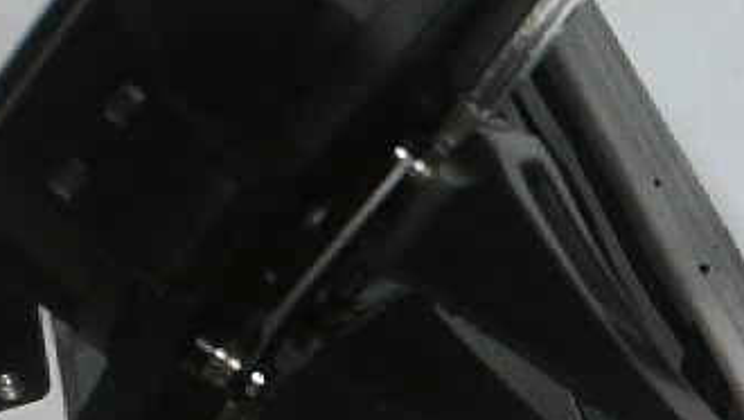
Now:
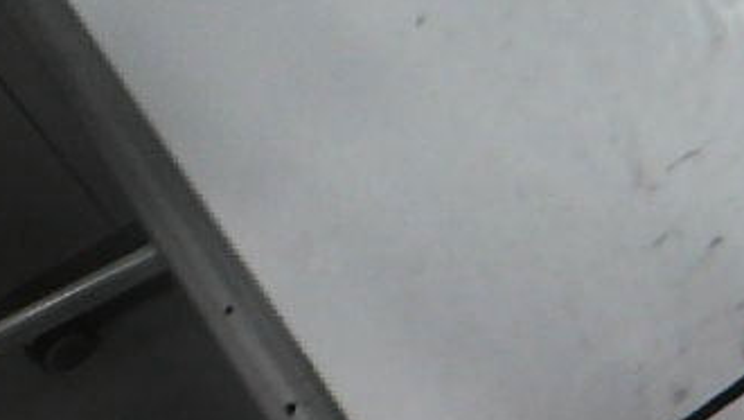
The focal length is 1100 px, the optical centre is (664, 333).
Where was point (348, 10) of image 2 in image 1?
out of view
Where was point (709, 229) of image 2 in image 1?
out of view
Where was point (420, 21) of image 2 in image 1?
out of view
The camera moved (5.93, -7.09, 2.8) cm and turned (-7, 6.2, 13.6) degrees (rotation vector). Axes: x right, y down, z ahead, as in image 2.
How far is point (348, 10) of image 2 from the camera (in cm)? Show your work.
Same point in image 1: out of view, so can't triangulate
Depth ≈ 25.1 cm
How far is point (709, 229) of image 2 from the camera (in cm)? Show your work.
Same point in image 1: out of view, so can't triangulate
Depth ≈ 19.9 cm
